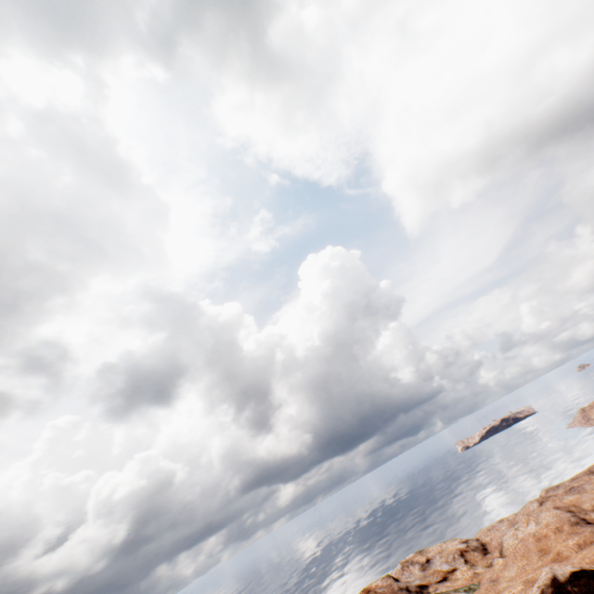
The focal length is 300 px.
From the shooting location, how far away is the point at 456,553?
33.4m

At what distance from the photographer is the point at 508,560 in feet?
91.0

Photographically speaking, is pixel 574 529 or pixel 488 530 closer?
pixel 574 529

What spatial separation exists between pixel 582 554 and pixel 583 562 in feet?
18.9

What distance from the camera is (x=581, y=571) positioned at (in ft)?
46.5

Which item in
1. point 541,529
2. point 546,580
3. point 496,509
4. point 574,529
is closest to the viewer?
point 546,580

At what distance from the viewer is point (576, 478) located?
4384 cm

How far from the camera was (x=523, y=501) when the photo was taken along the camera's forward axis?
69500 mm

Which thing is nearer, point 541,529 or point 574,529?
point 574,529

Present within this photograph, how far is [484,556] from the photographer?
107 ft

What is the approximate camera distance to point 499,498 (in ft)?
257

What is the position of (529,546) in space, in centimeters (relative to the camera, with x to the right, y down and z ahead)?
(2132, 2285, 2723)

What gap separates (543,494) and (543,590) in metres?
40.2

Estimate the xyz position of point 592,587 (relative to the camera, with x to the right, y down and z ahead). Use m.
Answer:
(13.25, 13.04, 13.31)

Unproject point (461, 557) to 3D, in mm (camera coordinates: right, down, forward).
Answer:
(18166, 28707, 32750)

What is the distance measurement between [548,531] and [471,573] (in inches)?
323

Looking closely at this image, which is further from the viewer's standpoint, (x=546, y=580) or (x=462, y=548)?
(x=462, y=548)

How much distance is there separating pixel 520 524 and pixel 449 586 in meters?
13.5

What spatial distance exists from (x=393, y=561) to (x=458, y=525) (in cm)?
1901

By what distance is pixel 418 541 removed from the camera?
262ft

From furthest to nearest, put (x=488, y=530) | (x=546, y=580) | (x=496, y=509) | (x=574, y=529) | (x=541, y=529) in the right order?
(x=496, y=509) → (x=488, y=530) → (x=541, y=529) → (x=574, y=529) → (x=546, y=580)

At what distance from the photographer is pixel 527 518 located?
34.1 meters

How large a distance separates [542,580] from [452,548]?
2705cm
